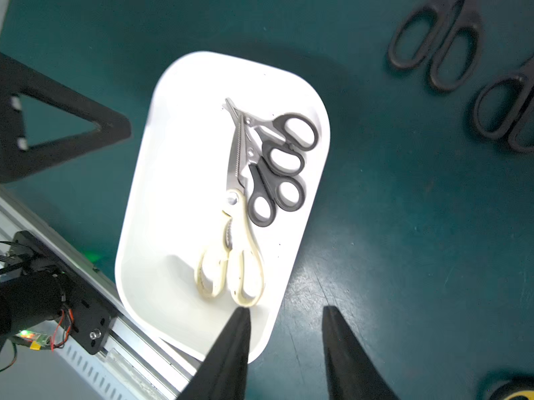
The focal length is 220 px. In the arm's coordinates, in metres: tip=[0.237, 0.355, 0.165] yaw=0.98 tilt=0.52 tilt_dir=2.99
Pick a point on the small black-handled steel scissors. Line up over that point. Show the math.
Small black-handled steel scissors: at (468, 24)
Where the gripper would land: (312, 249)
Offset right in the picture ≈ 0.136 m
Offset up in the picture ≈ 0.198 m
Picture right, in the arm's axes = (cos(yaw), sin(yaw)) = (cos(0.98), sin(0.98)) = (0.557, 0.830)
Picture up, in the arm's axes = (-sin(yaw), cos(yaw)) = (-0.830, 0.557)
Move = offset right × picture right + offset up × picture up = 0.136 × (0.557, 0.830) + 0.198 × (-0.830, 0.557) = (-0.089, 0.223) m
Goal = tip + move = (0.237, 0.355) + (-0.089, 0.223) = (0.148, 0.578) m
Distance to move = √((-0.089)² + 0.223²) = 0.240 m
Lined up already (within 0.02 m)? 0.240 ≥ 0.02, so no
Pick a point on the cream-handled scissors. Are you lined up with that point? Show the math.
Cream-handled scissors: at (225, 254)
Where the gripper would land: (312, 249)
Offset right in the picture ≈ -0.097 m
Offset up in the picture ≈ -0.008 m
Picture right, in the arm's axes = (cos(yaw), sin(yaw)) = (cos(0.98), sin(0.98)) = (0.557, 0.830)
Picture up, in the arm's axes = (-sin(yaw), cos(yaw)) = (-0.830, 0.557)
Move = offset right × picture right + offset up × picture up = -0.097 × (0.557, 0.830) + (-0.008) × (-0.830, 0.557) = (-0.047, -0.085) m
Goal = tip + move = (0.237, 0.355) + (-0.047, -0.085) = (0.190, 0.270) m
Distance to move = √((-0.047)² + (-0.085)²) = 0.097 m
Lined up (within 0.02 m)? 0.097 ≥ 0.02, so no
